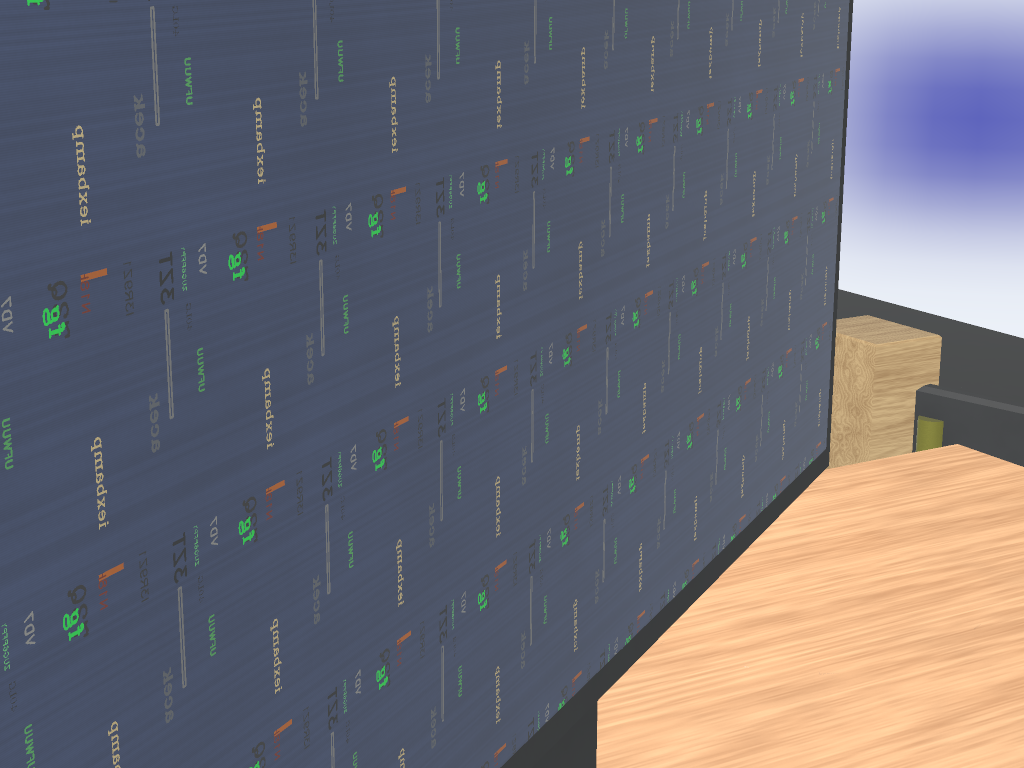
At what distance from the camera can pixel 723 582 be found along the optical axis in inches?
41.89

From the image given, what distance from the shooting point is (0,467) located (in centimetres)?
29.8

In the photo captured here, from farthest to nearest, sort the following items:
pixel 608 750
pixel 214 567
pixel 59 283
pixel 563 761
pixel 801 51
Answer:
pixel 608 750
pixel 801 51
pixel 563 761
pixel 214 567
pixel 59 283

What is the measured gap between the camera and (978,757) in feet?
2.762

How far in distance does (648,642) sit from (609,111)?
197 millimetres

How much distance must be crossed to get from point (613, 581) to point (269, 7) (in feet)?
0.909

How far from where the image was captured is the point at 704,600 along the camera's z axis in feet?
3.398

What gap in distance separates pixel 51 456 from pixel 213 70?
8.4 cm

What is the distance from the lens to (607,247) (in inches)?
21.31

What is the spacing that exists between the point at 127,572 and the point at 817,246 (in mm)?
490

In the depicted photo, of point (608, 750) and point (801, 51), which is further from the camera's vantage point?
point (608, 750)

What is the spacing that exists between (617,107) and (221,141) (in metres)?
0.212

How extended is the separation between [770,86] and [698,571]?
0.189 m

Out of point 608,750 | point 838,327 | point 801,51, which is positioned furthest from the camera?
point 838,327

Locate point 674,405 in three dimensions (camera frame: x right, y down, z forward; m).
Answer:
(0.057, 0.008, 0.616)

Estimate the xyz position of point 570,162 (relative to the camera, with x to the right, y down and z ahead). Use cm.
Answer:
(1.7, -6.4, 50.8)

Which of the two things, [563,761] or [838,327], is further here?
[838,327]

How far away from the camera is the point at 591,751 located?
0.608 metres

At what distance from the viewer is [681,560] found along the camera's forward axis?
25.31 inches

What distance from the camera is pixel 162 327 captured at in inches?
13.23

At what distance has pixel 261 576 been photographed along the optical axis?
0.379 meters

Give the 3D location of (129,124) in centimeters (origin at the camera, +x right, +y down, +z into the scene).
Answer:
(-7.0, -4.7, 32.0)

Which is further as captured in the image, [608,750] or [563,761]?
[608,750]
